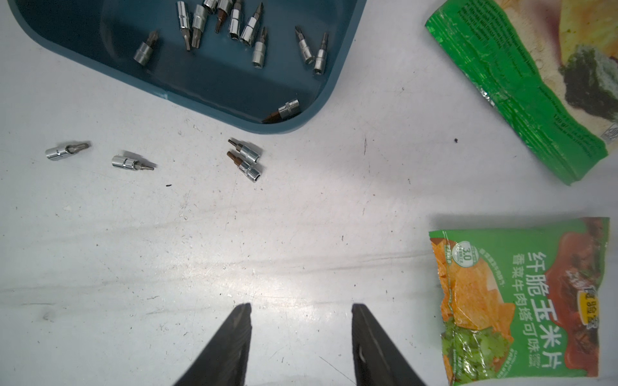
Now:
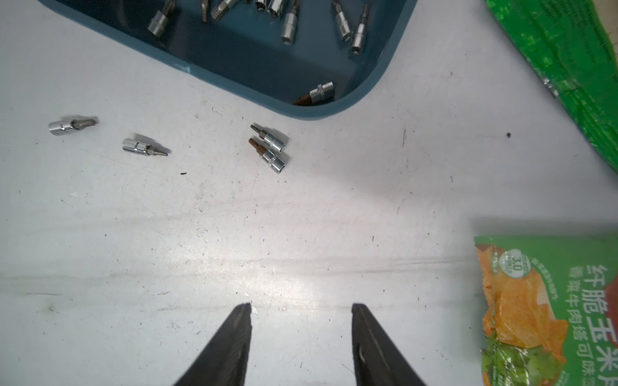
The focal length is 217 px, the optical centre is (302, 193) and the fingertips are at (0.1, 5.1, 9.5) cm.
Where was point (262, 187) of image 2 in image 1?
[240, 195]
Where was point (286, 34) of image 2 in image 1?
[256, 60]
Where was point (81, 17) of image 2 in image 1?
[71, 57]
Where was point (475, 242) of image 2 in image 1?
[430, 236]
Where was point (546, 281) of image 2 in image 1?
[492, 268]
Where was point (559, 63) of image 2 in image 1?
[492, 78]
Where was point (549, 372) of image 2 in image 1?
[499, 350]
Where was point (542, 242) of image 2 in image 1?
[489, 234]
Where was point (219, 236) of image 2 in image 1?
[202, 242]
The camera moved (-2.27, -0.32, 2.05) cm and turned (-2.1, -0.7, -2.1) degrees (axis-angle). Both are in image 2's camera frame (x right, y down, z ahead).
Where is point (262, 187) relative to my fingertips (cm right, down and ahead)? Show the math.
Match in image 1: (240, 195)
Lens distortion: small
Without the rotation = (240, 195) rotated by (2.1, 0.7, 2.1) degrees = (243, 185)
Shift in x = 243 − 262 = -19 px
Pixels from centre = 243 − 302 = -59 px
Depth = (focal length × move right − pixels from centre × move ahead) / shift = (217 × (-2.27) − (-59) × 2.05) / (-19) = (-492.59 − (-120.95)) / (-19) = -371.64 / (-19) = 19.6 cm
Right of the camera = (x − centre x) × depth / focal length = (262 − 302) × 19.6 / 217 = -3.6 cm
Down from the camera = (y − centre y) × depth / focal length = (187 − 193) × 19.6 / 217 = -0.5 cm
From the fingertips = (right, down, depth) − fingertips = (-3.6, -0.5, 19.6) − (0.1, 5.1, 9.5) = (-3.7, -5.6, 10.1) cm
Between the fingers? no
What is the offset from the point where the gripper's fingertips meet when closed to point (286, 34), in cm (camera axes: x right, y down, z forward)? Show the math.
Match in image 1: (256, 60)
Lens distortion: small
Without the rotation = (256, 60) rotated by (2.1, 0.7, 2.1) degrees = (263, 48)
Shift in x = 263 − 286 = -23 px
Pixels from centre = 263 − 302 = -39 px
Depth = (focal length × move right − pixels from centre × move ahead) / shift = (217 × (-2.27) − (-39) × 2.05) / (-23) = (-492.59 − (-79.95)) / (-23) = -412.64 / (-23) = 17.9 cm
Right of the camera ≈ -1.3 cm
Down from the camera ≈ -12.2 cm
From the fingertips = (right, down, depth) − fingertips = (-1.3, -12.2, 17.9) − (0.1, 5.1, 9.5) = (-1.4, -17.3, 8.4) cm
Between the fingers? no
